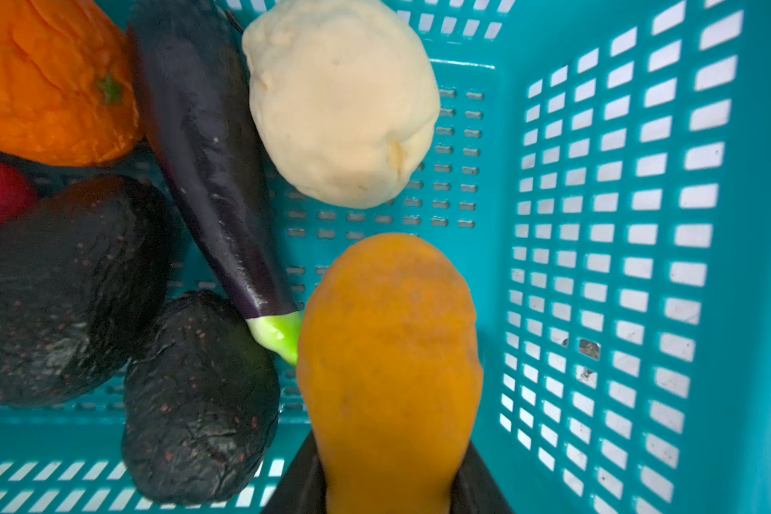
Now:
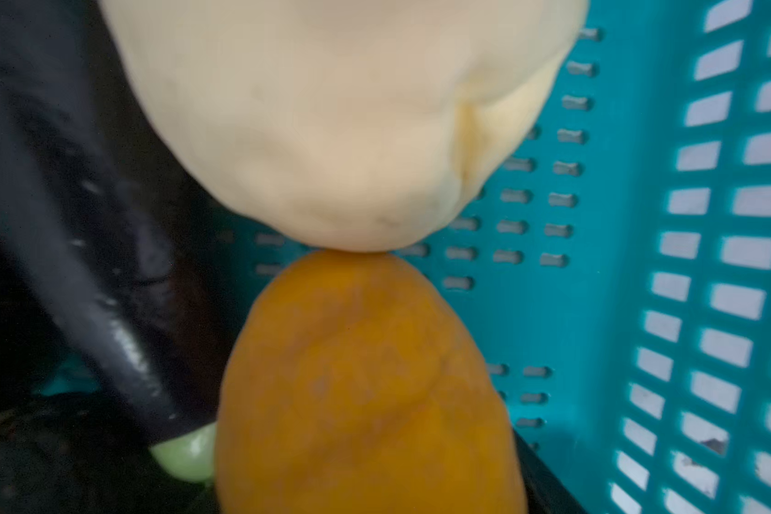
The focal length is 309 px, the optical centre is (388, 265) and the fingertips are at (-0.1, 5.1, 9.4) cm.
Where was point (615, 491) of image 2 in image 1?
[508, 358]
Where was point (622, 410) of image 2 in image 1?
[506, 307]
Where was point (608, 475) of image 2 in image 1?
[503, 349]
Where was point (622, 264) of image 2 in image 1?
[504, 223]
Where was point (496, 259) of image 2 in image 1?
[432, 224]
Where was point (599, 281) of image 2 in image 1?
[492, 235]
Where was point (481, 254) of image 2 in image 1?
[423, 221]
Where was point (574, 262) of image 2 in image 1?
[478, 224]
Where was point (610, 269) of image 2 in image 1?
[497, 227]
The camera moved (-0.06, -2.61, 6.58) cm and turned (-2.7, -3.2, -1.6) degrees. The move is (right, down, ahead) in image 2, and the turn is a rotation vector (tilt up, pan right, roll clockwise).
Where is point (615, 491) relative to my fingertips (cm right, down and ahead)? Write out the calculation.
Match in image 1: (508, 358)
Lens distortion: small
With the camera's turn undone = (508, 358) rotated by (2.7, 3.2, 1.6) degrees = (524, 348)
Shift in y = 348 − 491 = -143 px
Pixels from centre = 348 − 265 = 83 px
Depth = (focal length × move down − pixels from centre × move ahead) ÷ shift = (309 × (-2.61) − 83 × 6.58) ÷ (-143) = (-806.49 − 546.14) ÷ (-143) = -1352.63 ÷ (-143) = 9.5 cm
Right of the camera ≈ 7.0 cm
Down from the camera ≈ 6.5 cm
Offset = (right, down, depth) − fingertips = (7.0, 6.5, 9.5) − (-0.1, 5.1, 9.4) = (7.1, 1.4, 0.1) cm
Would the fingertips close on that exact spot? no
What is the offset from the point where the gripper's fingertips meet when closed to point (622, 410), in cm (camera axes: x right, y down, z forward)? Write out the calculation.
Match in image 1: (506, 307)
Lens distortion: small
With the camera's turn undone = (506, 307) rotated by (2.7, 3.2, 1.6) degrees = (524, 297)
Shift in y = 297 − 410 = -113 px
Pixels from centre = 297 − 265 = 32 px
Depth = (focal length × move down − pixels from centre × move ahead) ÷ shift = (309 × (-2.61) − 32 × 6.58) ÷ (-113) = (-806.49 − 210.56) ÷ (-113) = -1017.05 ÷ (-113) = 9.0 cm
Right of the camera ≈ 6.9 cm
Down from the camera ≈ 4.0 cm
Offset = (right, down, depth) − fingertips = (6.9, 4.0, 9.0) − (-0.1, 5.1, 9.4) = (7.0, -1.1, -0.4) cm
Would the fingertips close on that exact spot? no
